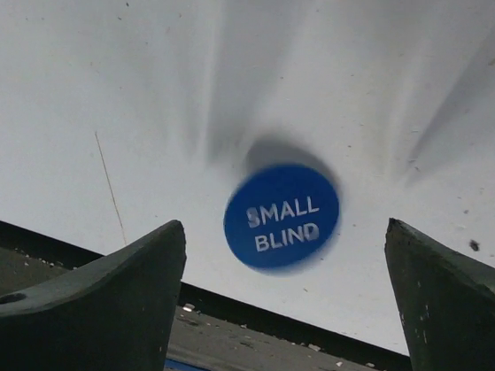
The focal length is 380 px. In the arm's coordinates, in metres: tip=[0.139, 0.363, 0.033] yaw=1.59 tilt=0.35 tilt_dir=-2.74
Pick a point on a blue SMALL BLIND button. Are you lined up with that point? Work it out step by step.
Blue SMALL BLIND button: at (284, 208)
Going straight down, the gripper lands at: (290, 205)
Offset right in the picture: about -0.002 m
Offset up in the picture: about -0.001 m
Picture right, in the arm's axes = (cos(yaw), sin(yaw)) = (cos(1.59), sin(1.59)) = (-0.019, 1.000)
Picture up, in the arm's axes = (-sin(yaw), cos(yaw)) = (-1.000, -0.019)
Move = offset right * picture right + offset up * picture up = -0.002 * (-0.019, 1.000) + (-0.001) * (-1.000, -0.019) = (0.001, -0.002) m
New position = tip + move = (0.139, 0.363) + (0.001, -0.002) = (0.140, 0.361) m
Distance to move = sqrt(0.001^2 + (-0.002)^2) = 0.002 m
Lined up (within 0.02 m)? 0.002 < 0.02, so yes
